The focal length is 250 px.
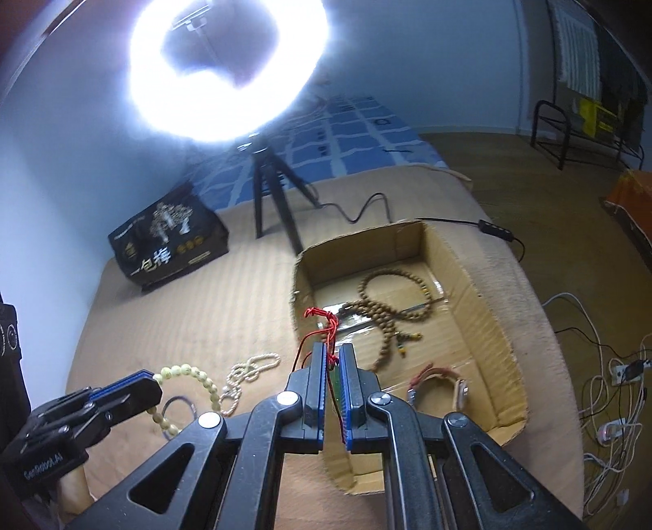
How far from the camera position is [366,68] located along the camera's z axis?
1.069m

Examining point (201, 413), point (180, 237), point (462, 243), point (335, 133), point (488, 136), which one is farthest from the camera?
point (488, 136)

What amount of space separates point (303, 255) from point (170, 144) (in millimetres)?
1096

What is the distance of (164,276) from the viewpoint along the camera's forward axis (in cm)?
42.7

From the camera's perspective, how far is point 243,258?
42.5cm

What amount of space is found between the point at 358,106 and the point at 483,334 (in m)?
1.207

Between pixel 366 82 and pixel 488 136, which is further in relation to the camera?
pixel 488 136

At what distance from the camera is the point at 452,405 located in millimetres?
205

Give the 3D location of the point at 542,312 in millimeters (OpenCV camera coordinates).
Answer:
(287, 40, 244)

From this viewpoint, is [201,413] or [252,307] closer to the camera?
[201,413]

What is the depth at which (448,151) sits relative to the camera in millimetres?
1176

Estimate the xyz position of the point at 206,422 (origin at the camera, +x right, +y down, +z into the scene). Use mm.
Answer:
(-38, 44, 63)

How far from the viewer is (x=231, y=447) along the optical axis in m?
0.062

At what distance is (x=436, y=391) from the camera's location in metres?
0.219

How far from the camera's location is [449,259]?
256 mm

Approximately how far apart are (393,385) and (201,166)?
3.694 feet

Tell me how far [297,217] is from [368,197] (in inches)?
5.49
